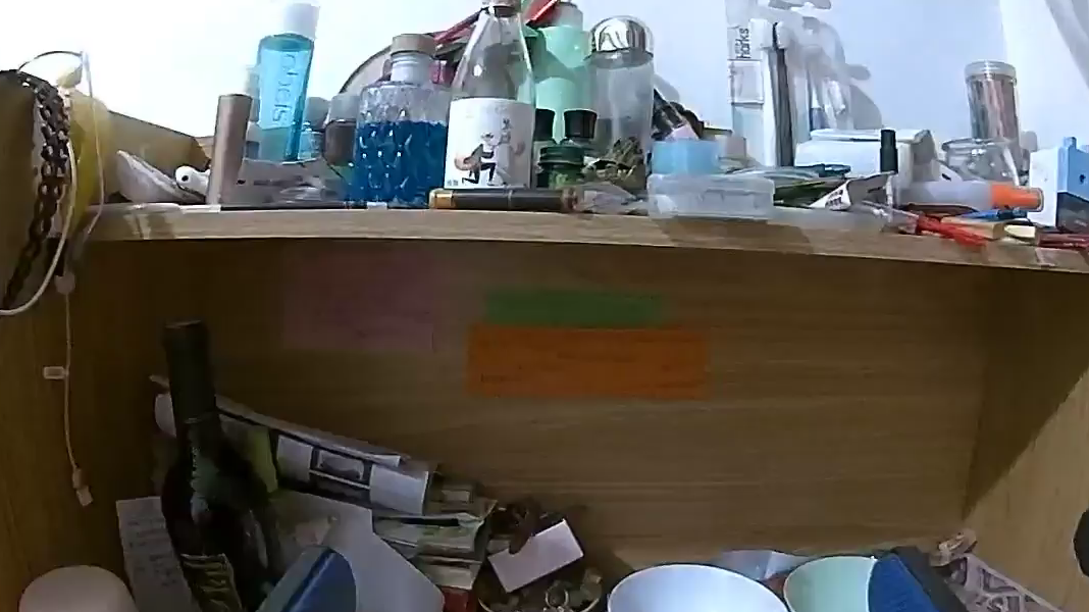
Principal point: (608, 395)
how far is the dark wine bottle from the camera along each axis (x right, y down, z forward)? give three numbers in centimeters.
[-22.6, 8.7, 30.0]
